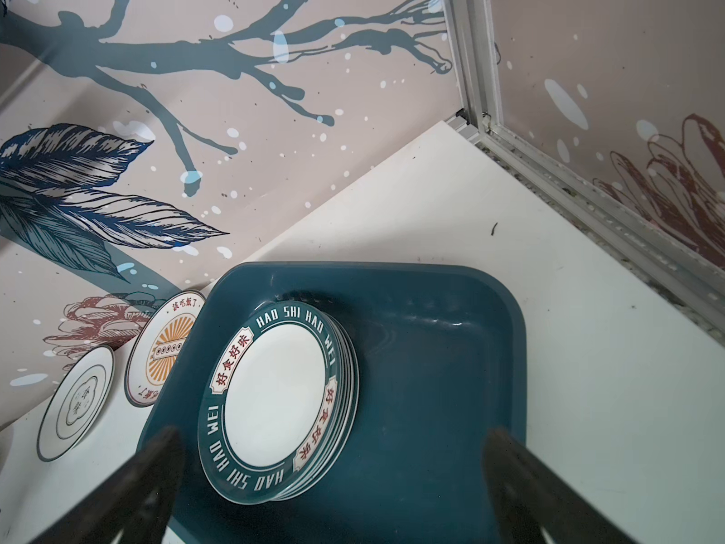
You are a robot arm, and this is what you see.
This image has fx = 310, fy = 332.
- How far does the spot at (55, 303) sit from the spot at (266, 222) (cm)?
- 37.8 cm
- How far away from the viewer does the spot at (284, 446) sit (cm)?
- 27.2 cm
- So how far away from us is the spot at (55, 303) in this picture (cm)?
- 46.4 cm
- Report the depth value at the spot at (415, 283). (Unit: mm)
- 283 mm
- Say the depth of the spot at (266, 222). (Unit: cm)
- 50.1 cm
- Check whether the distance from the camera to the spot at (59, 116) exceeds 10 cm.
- yes
